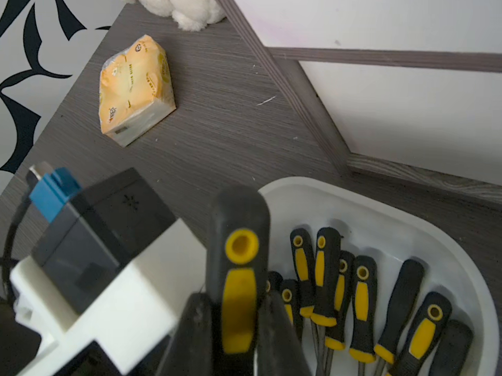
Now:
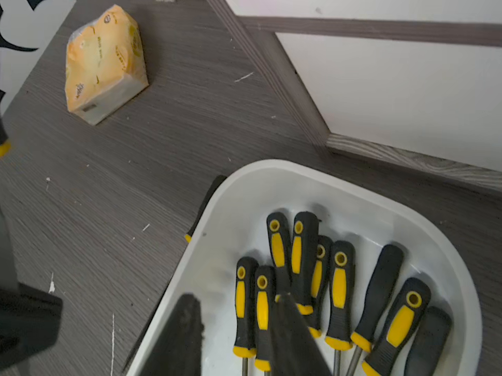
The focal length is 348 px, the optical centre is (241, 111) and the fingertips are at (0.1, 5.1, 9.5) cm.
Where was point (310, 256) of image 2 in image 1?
[332, 270]
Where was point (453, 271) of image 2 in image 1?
[472, 287]
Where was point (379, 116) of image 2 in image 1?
[397, 136]
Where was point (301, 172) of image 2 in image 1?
[323, 188]
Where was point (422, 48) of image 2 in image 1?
[433, 74]
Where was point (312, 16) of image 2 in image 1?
[331, 47]
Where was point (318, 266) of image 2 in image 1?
[340, 280]
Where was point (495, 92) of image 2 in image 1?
[501, 112]
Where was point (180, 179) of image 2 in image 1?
[206, 197]
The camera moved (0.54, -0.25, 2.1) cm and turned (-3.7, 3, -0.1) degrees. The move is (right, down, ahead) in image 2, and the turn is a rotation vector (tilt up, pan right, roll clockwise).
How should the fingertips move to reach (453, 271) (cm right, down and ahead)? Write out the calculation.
Same point in image 1: (472, 287)
Lens distortion: small, but non-square pixels can throw off triangulation
Depth by eye ~ 16.5 cm
Right of the camera ~ 10.1 cm
Down from the camera ~ 7.1 cm
Offset = (right, down, depth) - fingertips = (10.1, 7.1, 16.5) - (0.1, 5.1, 9.5) = (10.0, 2.0, 7.0) cm
Between the fingers? no
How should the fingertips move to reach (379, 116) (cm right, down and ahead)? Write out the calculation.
Same point in image 1: (397, 136)
Lens distortion: small
Without the rotation = (397, 136) rotated by (3.7, -3, 0.1) degrees = (375, 113)
Disparity in x = 375 - 379 = -4 px, too small to triangulate
Depth by eye ~ 20.8 cm
Right of the camera = (x - centre x) * depth / focal length = (379 - 241) * 20.8 / 348 = 8.2 cm
Down from the camera = (y - centre y) * depth / focal length = (116 - 111) * 20.8 / 348 = 0.3 cm
Offset = (right, down, depth) - fingertips = (8.2, 0.3, 20.8) - (0.1, 5.1, 9.5) = (8.1, -4.8, 11.3) cm
Between the fingers? no
